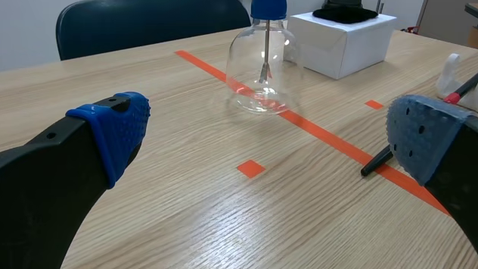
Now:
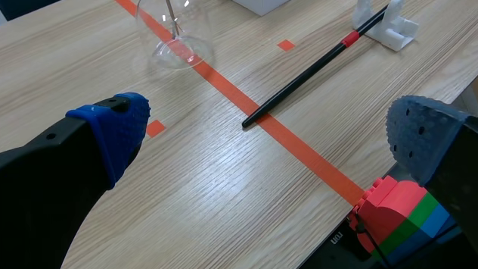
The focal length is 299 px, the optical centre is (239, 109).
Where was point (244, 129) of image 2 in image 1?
[365, 177]
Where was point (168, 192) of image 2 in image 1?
[290, 244]
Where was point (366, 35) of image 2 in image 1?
[455, 103]
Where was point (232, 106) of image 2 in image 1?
[339, 153]
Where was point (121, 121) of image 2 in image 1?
on the gripper
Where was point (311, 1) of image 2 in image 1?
[382, 73]
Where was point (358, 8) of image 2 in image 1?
[444, 77]
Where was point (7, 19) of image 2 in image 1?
[63, 59]
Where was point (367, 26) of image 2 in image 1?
[464, 90]
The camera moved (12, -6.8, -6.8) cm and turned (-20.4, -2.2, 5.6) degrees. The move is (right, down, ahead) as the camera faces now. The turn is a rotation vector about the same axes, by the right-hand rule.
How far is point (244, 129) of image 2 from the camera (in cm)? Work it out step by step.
In image 1: (365, 177)
Lens distortion: small
With the camera's turn undone = (365, 177) rotated by (20.4, 2.2, -5.6) degrees = (378, 56)
Parallax in x = 378 − 244 = 134 px
Pixels from centre = 378 − 239 = 139 px
Depth = (focal length × move right − pixels from centre × move ahead) / parallax = (299 × 12 − 139 × (-6.8)) / 134 = (3588 − (-945.2)) / 134 = 4533.2 / 134 = 33.8 cm
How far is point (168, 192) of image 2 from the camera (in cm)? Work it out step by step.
In image 1: (290, 244)
Lens distortion: small
With the camera's turn undone = (290, 244) rotated by (20.4, 2.2, -5.6) degrees = (304, 124)
Parallax in x = 304 − 168 = 136 px
Pixels from centre = 304 − 239 = 65 px
Depth = (focal length × move right − pixels from centre × move ahead) / parallax = (299 × 12 − 65 × (-6.8)) / 136 = (3588 − (-442)) / 136 = 4030 / 136 = 29.6 cm
